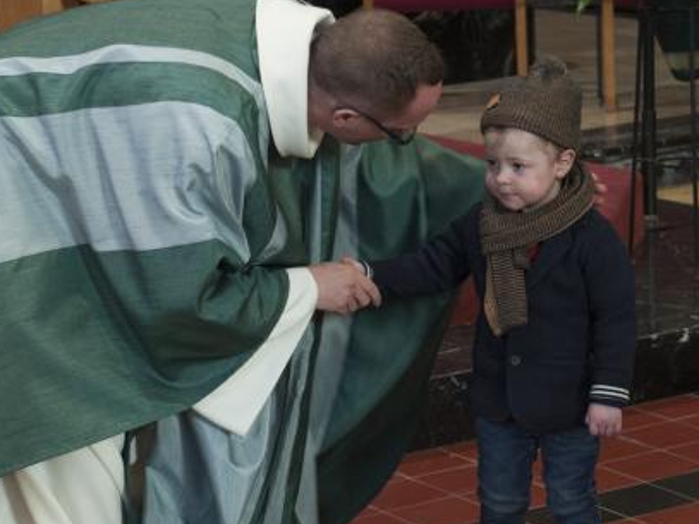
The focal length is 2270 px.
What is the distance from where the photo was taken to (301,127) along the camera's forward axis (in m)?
3.91

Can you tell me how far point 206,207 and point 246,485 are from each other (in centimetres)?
50

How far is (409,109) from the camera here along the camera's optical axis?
12.6 ft

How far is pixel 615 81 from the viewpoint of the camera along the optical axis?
31.8 feet

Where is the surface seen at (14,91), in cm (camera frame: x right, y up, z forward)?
(-57, 29, 390)

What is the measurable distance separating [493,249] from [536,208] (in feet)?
0.35

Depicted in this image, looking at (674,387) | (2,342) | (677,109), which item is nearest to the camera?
(2,342)

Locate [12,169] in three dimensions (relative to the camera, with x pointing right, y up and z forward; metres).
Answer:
(-0.57, 0.16, 3.87)

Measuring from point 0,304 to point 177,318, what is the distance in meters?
0.30

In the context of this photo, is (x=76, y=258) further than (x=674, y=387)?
No

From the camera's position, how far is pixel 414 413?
434 cm

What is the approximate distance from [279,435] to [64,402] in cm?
43

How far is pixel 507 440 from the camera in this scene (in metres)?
4.04

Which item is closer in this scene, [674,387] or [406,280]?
[406,280]

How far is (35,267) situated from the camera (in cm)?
383

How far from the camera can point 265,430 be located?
398 centimetres

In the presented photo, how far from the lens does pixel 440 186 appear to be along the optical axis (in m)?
4.28

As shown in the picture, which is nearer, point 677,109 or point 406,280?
point 406,280

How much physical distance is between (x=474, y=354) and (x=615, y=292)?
309mm

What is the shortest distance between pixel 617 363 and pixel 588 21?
8.26 meters

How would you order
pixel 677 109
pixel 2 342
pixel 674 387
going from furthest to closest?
pixel 677 109
pixel 674 387
pixel 2 342

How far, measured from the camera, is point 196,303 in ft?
12.4

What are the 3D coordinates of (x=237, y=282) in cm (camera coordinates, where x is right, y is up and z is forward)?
(-19, -3, 385)
